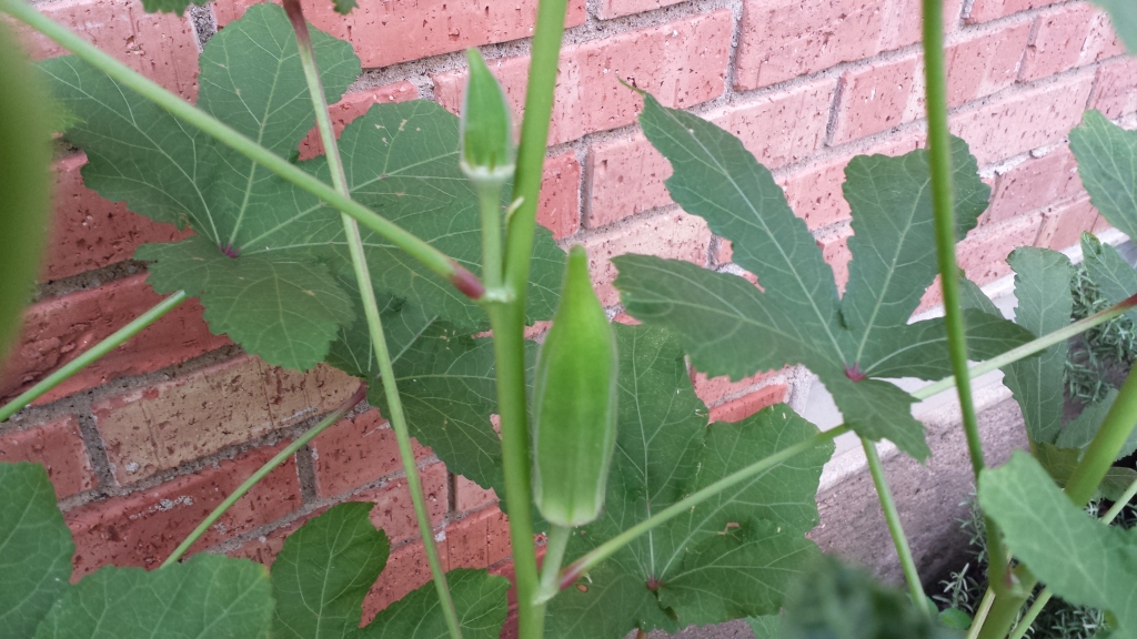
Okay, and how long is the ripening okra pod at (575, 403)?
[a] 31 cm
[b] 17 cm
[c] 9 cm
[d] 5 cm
c
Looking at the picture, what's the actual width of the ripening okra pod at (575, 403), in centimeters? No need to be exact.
3 cm
